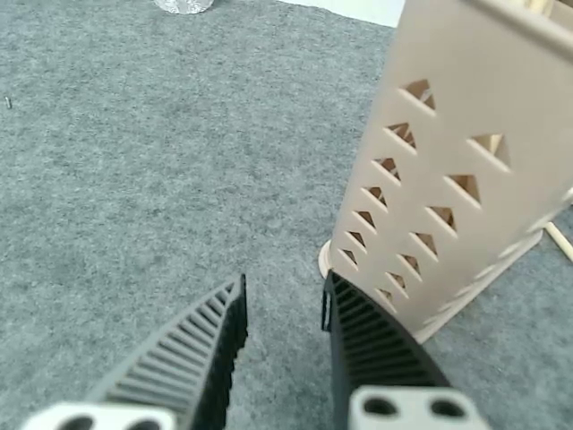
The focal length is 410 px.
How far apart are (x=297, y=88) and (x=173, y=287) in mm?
161

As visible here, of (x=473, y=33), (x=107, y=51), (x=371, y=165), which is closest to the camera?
(x=473, y=33)

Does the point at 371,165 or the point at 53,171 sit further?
the point at 53,171

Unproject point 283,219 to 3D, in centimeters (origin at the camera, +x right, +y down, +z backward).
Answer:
(0.4, 0.5, -21.4)

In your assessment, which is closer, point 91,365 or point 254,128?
point 91,365

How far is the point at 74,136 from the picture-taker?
8.95 inches

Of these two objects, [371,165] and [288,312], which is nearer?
[371,165]

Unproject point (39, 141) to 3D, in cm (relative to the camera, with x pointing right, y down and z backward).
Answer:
(-12.8, -3.8, -22.2)

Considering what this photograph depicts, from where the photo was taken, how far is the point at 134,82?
259 millimetres

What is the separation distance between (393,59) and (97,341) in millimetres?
153

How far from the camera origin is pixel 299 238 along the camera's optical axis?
210 mm

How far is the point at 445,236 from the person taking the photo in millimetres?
119

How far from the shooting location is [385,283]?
158 mm

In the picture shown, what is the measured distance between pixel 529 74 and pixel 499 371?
0.509 feet

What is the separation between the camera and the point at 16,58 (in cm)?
25.7

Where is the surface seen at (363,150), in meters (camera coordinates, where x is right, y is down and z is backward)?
(0.028, -0.019, -0.133)

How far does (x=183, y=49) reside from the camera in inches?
11.23

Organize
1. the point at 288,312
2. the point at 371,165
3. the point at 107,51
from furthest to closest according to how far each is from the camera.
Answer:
the point at 107,51 > the point at 288,312 > the point at 371,165

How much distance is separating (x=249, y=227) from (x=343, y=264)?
0.179ft

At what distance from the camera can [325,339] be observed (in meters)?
0.182

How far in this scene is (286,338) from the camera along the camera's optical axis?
0.180 m

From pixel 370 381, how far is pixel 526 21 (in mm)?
76

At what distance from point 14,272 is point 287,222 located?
128 millimetres
